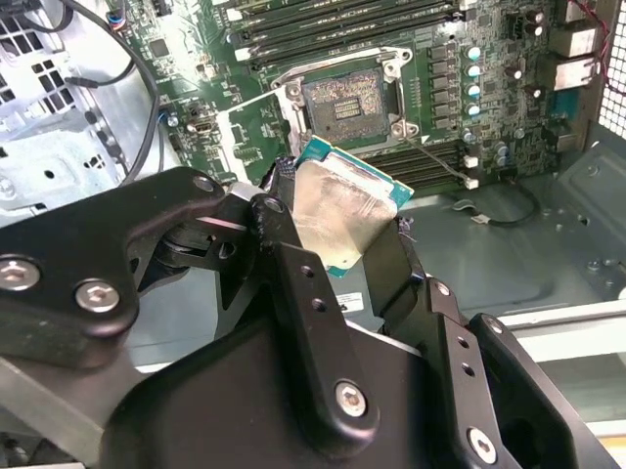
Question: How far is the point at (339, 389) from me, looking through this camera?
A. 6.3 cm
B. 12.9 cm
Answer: A.

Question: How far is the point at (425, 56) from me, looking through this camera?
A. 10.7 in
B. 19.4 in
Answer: A.

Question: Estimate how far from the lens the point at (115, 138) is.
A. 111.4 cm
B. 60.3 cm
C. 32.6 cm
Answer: C.

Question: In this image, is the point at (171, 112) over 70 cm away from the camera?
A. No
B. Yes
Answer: A.

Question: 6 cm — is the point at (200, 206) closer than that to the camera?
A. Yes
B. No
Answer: B.

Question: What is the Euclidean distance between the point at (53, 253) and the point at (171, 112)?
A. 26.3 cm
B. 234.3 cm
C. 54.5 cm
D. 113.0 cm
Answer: A.

